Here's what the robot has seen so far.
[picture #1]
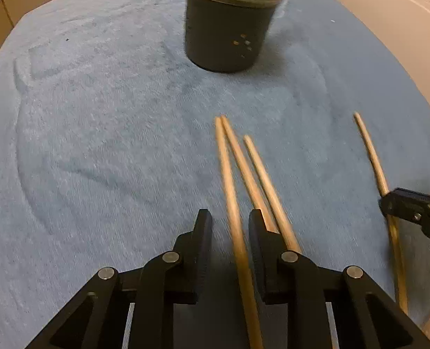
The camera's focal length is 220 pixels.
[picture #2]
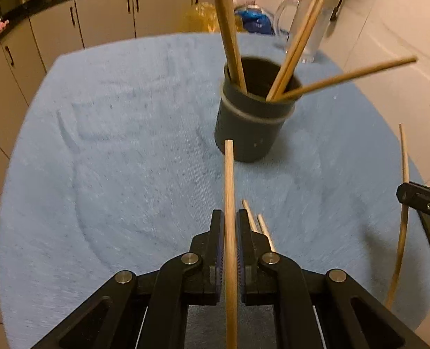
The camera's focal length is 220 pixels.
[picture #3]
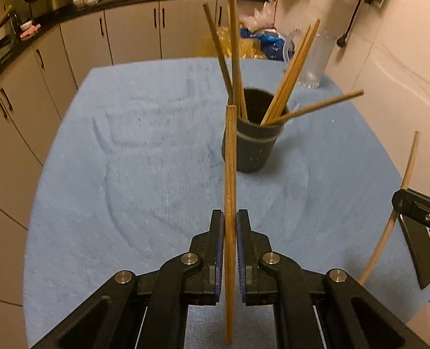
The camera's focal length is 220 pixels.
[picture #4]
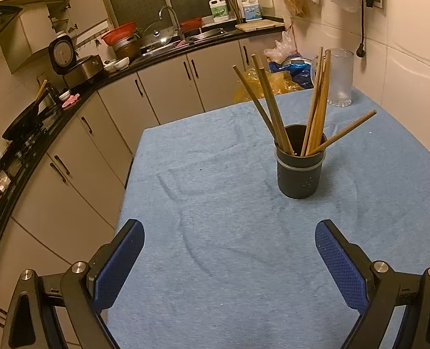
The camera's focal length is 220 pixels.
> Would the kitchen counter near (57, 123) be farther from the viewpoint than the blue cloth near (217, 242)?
yes
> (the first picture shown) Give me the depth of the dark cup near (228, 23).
The camera is 127mm from the dark cup near (228, 23).
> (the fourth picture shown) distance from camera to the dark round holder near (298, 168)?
290mm from the camera.
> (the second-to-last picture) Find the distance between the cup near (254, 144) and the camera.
Roughly 270mm from the viewpoint.
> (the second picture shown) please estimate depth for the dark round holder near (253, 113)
About 187mm from the camera.
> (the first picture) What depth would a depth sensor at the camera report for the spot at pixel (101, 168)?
133mm or so.
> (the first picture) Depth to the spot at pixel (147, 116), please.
That's 150mm.
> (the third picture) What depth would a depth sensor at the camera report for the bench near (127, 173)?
Estimated at 303mm.
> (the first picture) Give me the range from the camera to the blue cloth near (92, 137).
It's 140mm away.
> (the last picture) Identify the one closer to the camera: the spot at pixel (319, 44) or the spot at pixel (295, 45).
The spot at pixel (319, 44) is the nearer one.
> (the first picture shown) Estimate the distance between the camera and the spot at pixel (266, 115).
Looks like 159mm.
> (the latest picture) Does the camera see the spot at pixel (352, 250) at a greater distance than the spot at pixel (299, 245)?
no
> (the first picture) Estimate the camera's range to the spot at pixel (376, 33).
The depth is 339mm.
